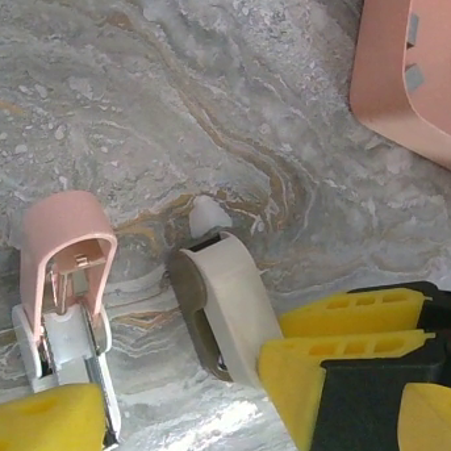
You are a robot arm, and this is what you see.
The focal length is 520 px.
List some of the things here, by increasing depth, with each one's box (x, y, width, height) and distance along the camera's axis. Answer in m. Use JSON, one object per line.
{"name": "pink and white stapler", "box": [12, 191, 108, 259], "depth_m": 0.177}
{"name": "small gray metal block", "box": [404, 64, 21, 29], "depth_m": 0.303}
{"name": "small gray metal block", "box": [406, 13, 13, 36], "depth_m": 0.305}

